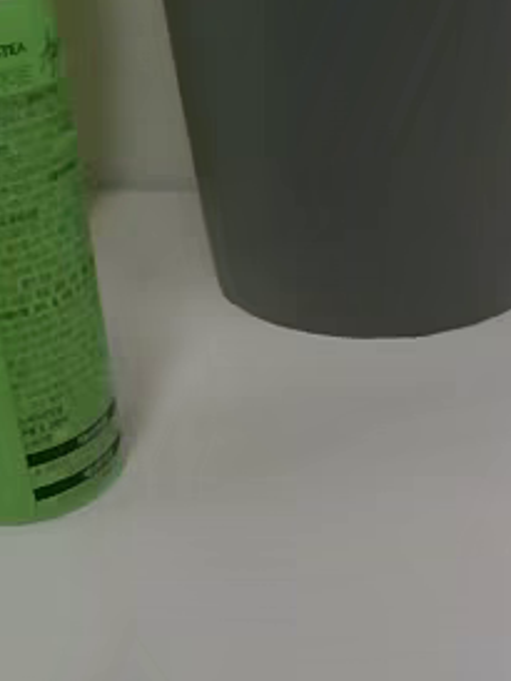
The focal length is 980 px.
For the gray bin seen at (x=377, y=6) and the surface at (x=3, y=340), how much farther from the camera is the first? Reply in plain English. Roughly 5.8 centimetres.
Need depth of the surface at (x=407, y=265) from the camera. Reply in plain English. Approximately 39.9 centimetres.
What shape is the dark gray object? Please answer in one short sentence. It is round and tapers so that it gets narrower toward its base.
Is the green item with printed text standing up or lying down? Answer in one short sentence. It is standing upright on the surface.
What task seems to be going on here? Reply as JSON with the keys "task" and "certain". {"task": "unclear; possibly handling the items standing on the white surface", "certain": false}
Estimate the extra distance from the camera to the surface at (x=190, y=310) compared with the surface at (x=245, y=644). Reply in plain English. It's 18.8 centimetres farther away.
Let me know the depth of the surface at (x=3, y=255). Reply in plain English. I'd say 27.4 centimetres.
